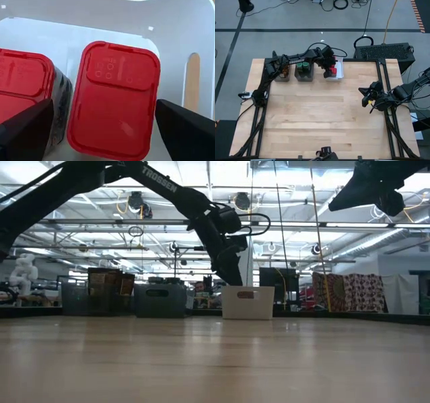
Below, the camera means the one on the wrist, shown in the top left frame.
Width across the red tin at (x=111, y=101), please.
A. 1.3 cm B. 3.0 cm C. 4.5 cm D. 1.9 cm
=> C. 4.5 cm
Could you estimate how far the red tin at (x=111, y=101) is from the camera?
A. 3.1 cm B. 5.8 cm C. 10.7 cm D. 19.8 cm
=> C. 10.7 cm
